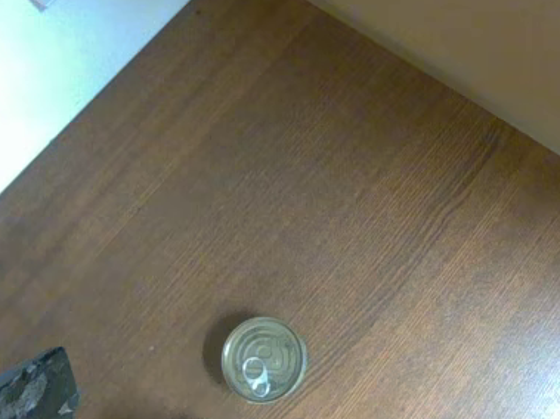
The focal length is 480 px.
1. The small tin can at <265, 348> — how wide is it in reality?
~7.6 cm
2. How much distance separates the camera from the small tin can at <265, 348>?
~43.8 cm
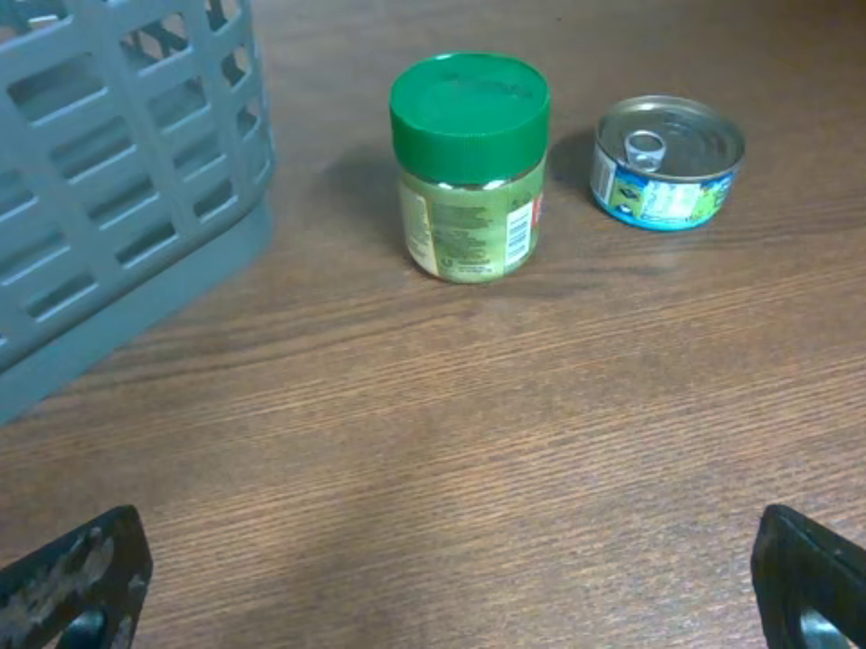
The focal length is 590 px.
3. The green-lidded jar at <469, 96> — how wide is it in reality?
~5.9 cm
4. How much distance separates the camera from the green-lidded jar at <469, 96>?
~23.8 cm
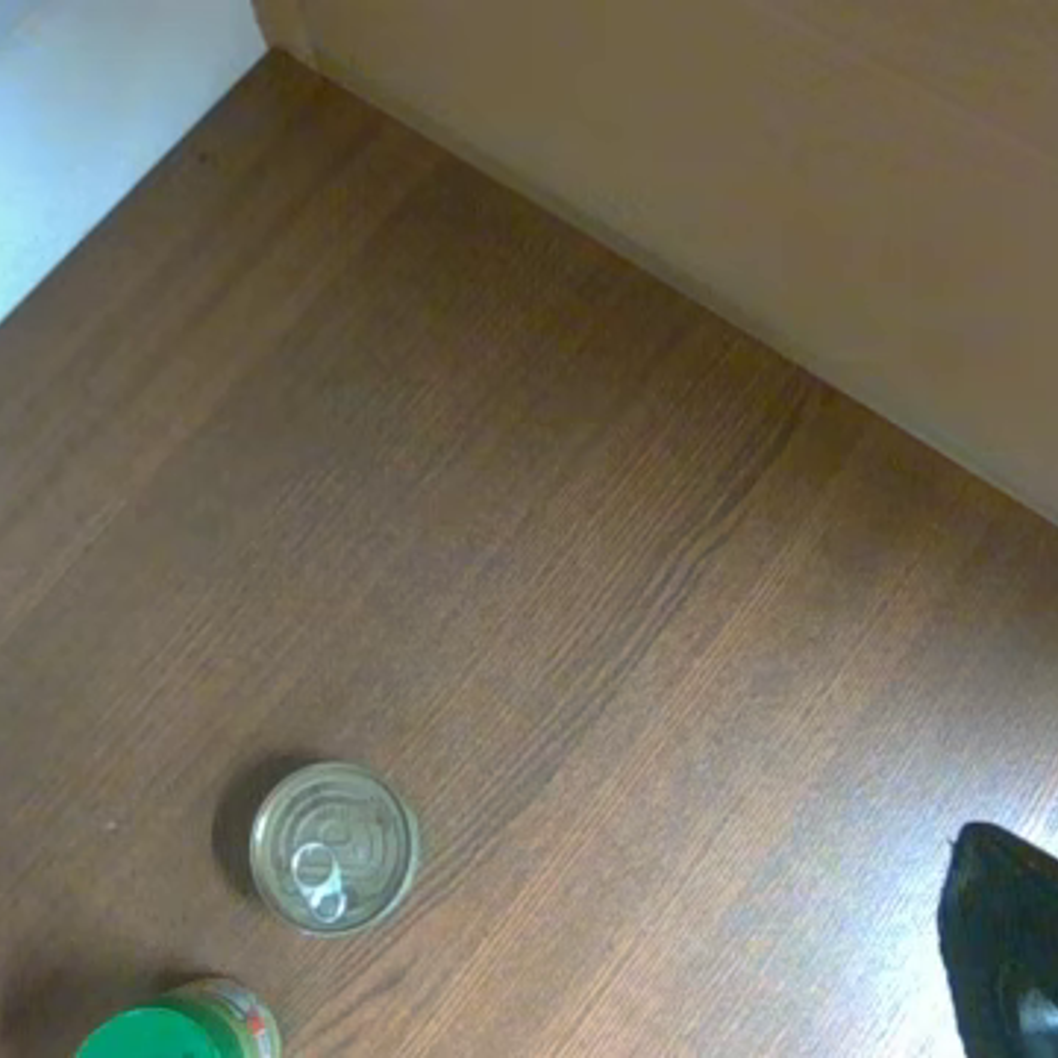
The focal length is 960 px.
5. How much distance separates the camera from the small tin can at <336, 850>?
~43.5 cm
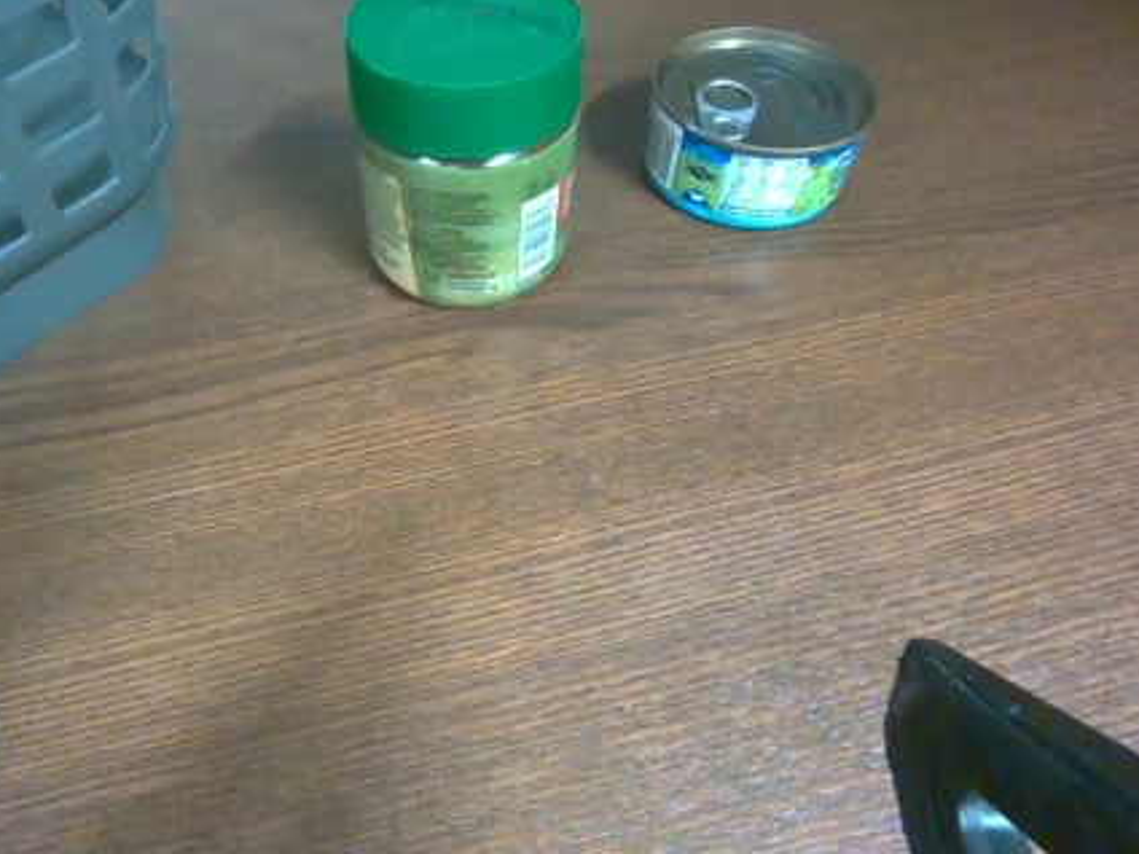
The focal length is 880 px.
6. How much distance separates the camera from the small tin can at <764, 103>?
~29.7 cm
